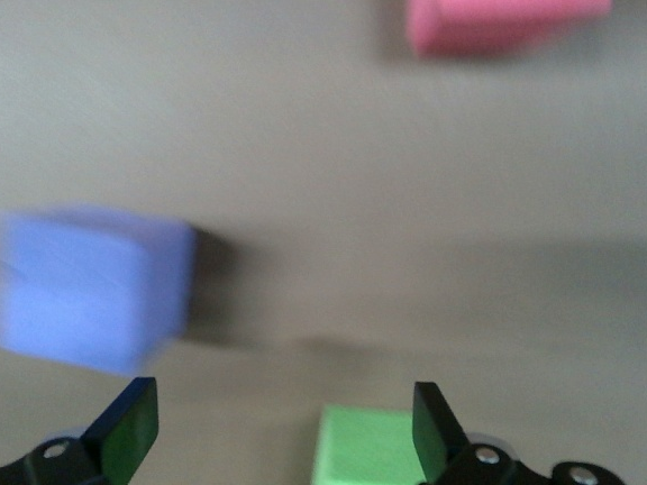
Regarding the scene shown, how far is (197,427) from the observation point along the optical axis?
244mm

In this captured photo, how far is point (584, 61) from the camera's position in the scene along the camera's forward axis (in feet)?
0.68

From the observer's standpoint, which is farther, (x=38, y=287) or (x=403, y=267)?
(x=403, y=267)

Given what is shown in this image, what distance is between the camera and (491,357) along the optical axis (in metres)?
0.23

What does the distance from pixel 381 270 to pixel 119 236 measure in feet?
0.41

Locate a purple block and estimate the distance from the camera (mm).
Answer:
(91, 289), 163 mm

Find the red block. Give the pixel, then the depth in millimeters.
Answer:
(507, 5), 155 millimeters

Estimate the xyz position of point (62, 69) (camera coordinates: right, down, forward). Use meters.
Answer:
(-0.130, -0.087, 0.212)

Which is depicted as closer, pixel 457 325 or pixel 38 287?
pixel 38 287

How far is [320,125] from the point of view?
0.21 metres

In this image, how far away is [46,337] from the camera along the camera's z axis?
0.546 feet

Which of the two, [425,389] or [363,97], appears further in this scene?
[363,97]

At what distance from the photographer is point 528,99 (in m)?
0.21

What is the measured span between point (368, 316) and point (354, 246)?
3.8 centimetres

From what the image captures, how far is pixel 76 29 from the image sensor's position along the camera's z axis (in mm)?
208

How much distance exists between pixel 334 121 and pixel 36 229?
137 millimetres

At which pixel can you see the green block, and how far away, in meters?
(366, 453), 0.204 meters

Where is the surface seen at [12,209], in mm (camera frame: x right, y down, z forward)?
(-164, -18, 224)

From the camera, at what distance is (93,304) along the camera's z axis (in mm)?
164

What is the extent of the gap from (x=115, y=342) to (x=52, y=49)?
0.495 ft
